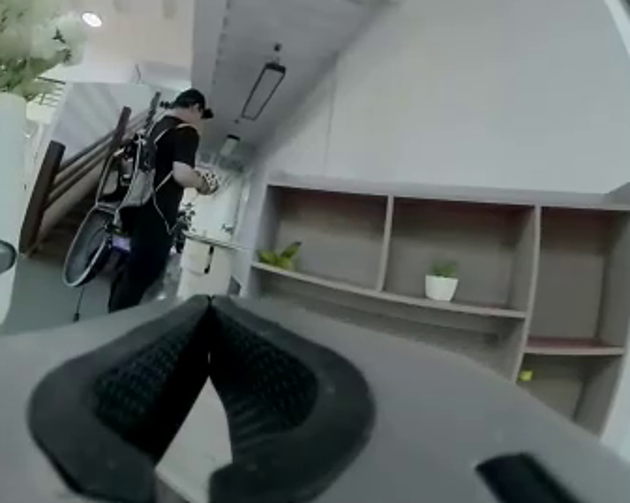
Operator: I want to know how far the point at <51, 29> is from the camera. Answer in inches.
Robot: Approximately 4.5in.
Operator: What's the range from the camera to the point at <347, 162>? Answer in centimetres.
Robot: Approximately 194.8cm.
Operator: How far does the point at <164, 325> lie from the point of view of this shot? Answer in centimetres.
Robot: Depth: 8.4cm.
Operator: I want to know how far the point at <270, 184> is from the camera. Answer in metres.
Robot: Somewhere near 0.743m.
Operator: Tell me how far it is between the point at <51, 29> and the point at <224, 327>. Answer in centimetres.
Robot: I get 27.0cm.
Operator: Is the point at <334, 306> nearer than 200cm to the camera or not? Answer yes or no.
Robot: yes
